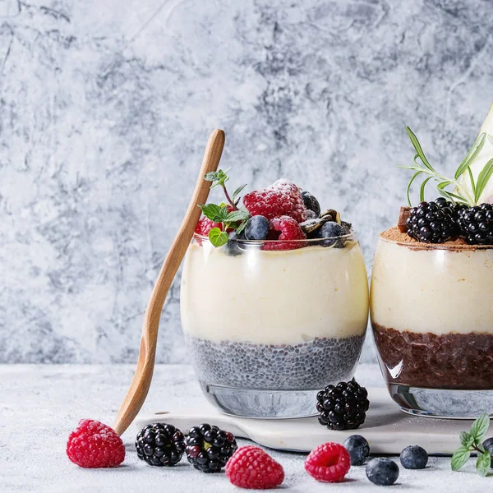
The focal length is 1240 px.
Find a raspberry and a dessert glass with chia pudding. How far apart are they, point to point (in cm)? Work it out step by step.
Raspberry: pixel (277, 201), depth ≈ 56.1 cm
Dessert glass with chia pudding: pixel (273, 305), depth ≈ 55.6 cm
Offset in the image plane ≈ 4.7 cm
Depth offset = 56.1 - 55.6 = 0.5 cm
Total distance = √(offset in the image plane² + depth offset²) = √(4.7² + 0.5²) = 4.7 cm
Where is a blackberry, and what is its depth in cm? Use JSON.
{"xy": [209, 448], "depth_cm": 52.5}
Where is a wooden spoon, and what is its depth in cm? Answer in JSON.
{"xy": [164, 287], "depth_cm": 59.6}
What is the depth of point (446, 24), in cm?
76.1
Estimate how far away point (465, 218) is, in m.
0.54
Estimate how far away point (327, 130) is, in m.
0.78
